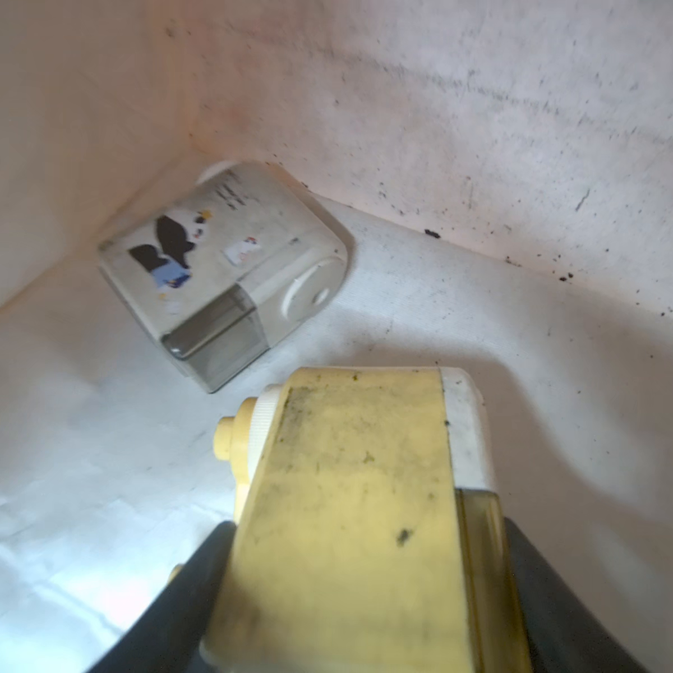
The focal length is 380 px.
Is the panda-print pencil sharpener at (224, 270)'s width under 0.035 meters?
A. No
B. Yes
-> A
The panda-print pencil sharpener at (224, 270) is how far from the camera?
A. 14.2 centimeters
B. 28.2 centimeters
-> A
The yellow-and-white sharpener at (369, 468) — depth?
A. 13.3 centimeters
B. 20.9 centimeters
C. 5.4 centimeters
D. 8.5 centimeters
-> D
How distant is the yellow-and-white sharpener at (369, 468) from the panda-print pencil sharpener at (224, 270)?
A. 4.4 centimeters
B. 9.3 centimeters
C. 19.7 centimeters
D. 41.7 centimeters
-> B
